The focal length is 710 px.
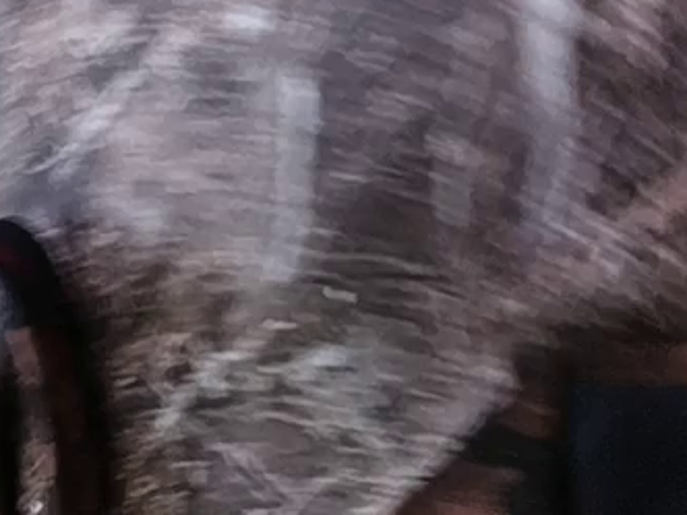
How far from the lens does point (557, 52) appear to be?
0.103 metres

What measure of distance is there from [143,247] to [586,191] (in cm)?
10.7

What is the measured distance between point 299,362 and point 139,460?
6.4 cm

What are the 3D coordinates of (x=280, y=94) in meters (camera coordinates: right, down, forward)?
(-0.012, -0.032, 0.138)

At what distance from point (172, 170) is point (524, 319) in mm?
90

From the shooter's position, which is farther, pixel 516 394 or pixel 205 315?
pixel 205 315

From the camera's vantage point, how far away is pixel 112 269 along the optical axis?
17.5 cm

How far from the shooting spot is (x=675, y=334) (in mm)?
94

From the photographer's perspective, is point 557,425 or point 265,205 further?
point 265,205

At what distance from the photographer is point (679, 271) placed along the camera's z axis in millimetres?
93

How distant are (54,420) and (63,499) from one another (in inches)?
0.84

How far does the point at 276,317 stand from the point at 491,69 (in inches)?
2.52

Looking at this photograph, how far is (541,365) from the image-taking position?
0.107m

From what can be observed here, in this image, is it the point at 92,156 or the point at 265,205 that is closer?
the point at 265,205

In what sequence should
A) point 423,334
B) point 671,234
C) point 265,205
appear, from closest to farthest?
1. point 671,234
2. point 423,334
3. point 265,205

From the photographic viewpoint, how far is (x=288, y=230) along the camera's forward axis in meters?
0.138

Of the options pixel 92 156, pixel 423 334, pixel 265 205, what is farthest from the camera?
pixel 92 156

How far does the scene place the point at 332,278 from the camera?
0.432 feet

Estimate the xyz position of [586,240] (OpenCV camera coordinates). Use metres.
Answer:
(0.036, -0.003, 0.102)

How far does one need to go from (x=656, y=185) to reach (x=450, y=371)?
46 millimetres

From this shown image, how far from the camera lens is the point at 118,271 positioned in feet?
0.570

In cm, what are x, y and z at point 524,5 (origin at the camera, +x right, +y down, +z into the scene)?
(2.9, -4.0, 10.6)

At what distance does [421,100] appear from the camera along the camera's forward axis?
0.388 ft
